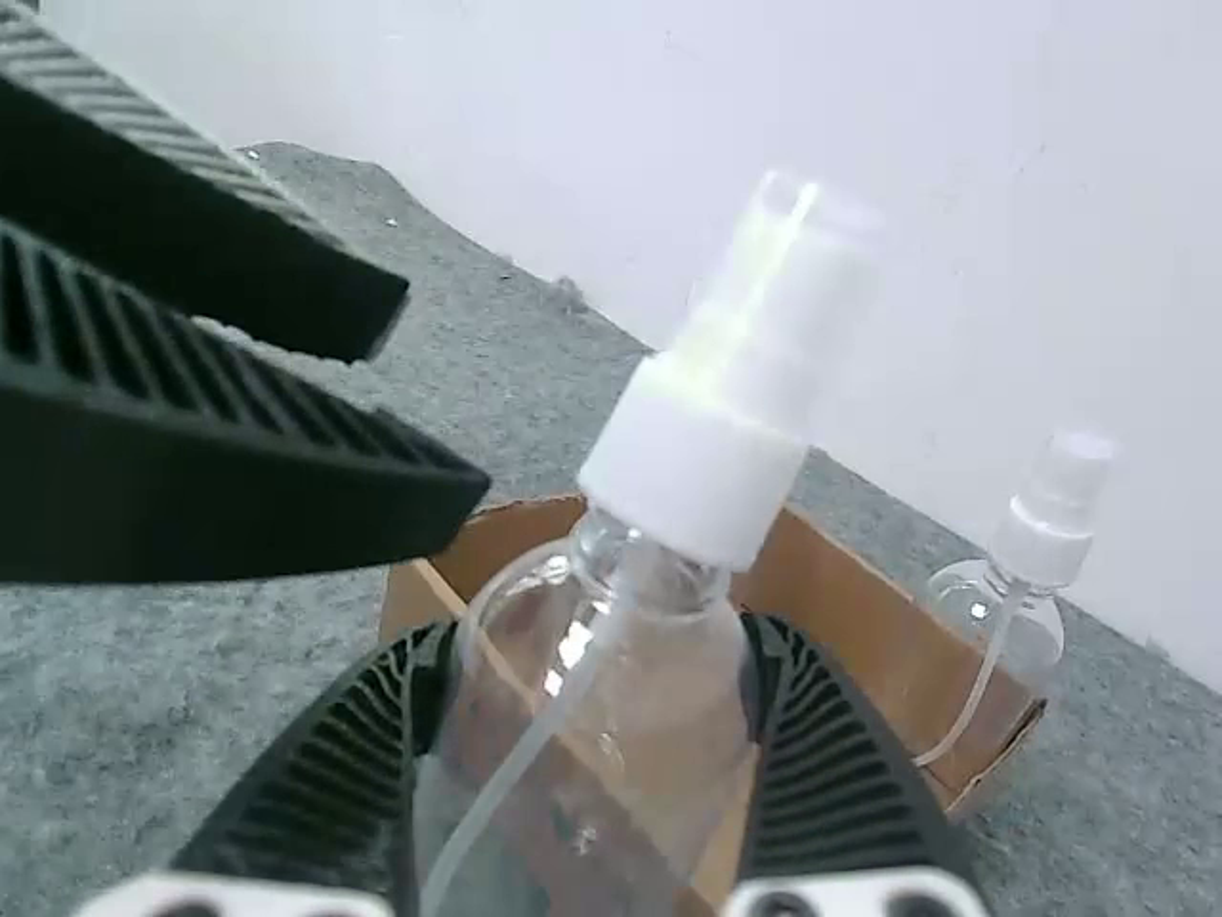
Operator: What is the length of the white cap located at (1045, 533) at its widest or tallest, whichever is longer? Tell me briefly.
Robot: Around 0.043 metres long.
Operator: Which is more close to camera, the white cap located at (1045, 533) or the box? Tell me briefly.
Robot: the white cap
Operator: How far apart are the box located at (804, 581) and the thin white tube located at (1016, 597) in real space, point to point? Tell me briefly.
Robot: I get 0.094 metres.
